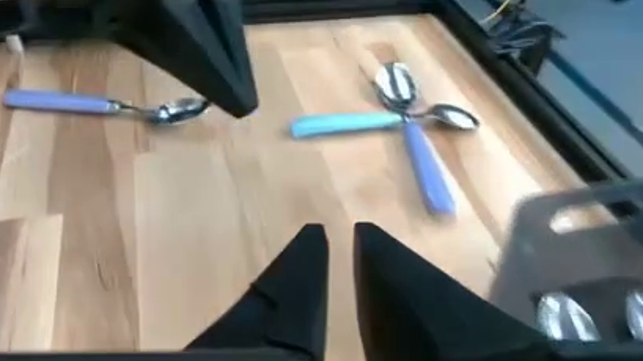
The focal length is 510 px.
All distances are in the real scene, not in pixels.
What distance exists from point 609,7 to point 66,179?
297.0cm

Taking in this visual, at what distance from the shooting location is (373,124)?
40.2cm

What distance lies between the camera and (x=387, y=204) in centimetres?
35.2

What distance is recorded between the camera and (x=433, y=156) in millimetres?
391

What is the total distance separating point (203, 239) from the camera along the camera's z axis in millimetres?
315

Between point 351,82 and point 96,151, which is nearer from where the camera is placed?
point 96,151

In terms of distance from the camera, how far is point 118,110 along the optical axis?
15.22 inches

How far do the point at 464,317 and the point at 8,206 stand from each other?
0.330 metres

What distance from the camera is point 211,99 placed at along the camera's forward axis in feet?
0.754

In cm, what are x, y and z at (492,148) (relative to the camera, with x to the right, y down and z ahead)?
(13.2, -2.6, 40.4)

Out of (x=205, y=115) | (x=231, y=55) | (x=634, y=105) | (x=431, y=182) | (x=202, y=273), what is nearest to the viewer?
(x=231, y=55)

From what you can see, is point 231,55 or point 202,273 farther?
point 202,273

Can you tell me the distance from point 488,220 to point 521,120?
125 mm

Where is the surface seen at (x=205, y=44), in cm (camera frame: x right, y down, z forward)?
(-5.0, -5.9, 21.6)

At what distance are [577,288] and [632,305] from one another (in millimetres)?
28

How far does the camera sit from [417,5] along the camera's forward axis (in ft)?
1.801

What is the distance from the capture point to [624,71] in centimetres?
221.4

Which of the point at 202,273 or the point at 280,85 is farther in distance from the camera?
the point at 280,85

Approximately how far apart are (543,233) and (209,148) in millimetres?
227

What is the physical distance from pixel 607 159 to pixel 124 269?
342mm

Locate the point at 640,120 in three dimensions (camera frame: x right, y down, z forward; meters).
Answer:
(1.200, -0.231, 1.975)

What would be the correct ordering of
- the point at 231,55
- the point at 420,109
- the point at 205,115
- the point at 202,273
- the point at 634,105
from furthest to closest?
the point at 634,105, the point at 420,109, the point at 205,115, the point at 202,273, the point at 231,55

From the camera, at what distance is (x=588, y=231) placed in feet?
0.936
